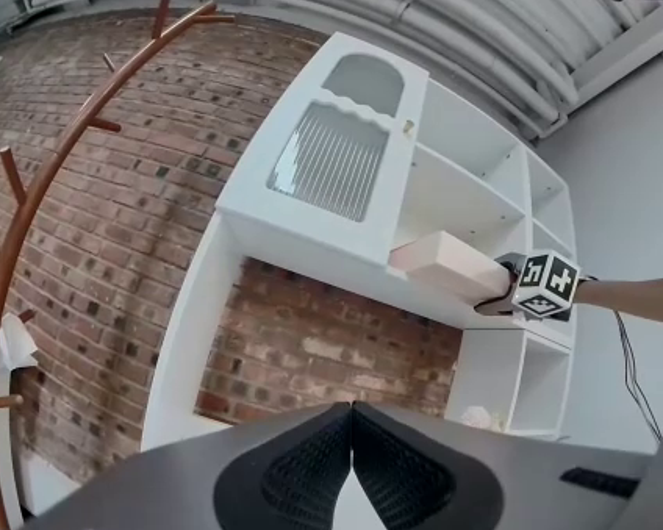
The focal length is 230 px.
the point at (332,429) depth from viewpoint (centimetres): 8.4
viewer distance to the point at (279,213) (centimetres): 37.1
real distance the point at (279,213) to the point at (161,150) (centimetres): 65.5
the point at (161,150) distance to camera (centimetres): 67.8
3D distance between the point at (327,308) and the point at (332,429) (centimetres): 58.9
